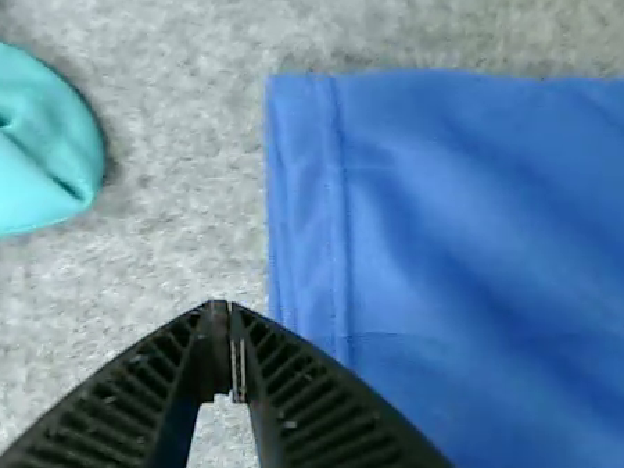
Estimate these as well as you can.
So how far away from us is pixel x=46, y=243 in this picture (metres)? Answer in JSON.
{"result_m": 0.195}
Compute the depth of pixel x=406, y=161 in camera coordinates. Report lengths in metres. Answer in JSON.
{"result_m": 0.194}
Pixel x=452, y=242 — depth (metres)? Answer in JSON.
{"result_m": 0.205}
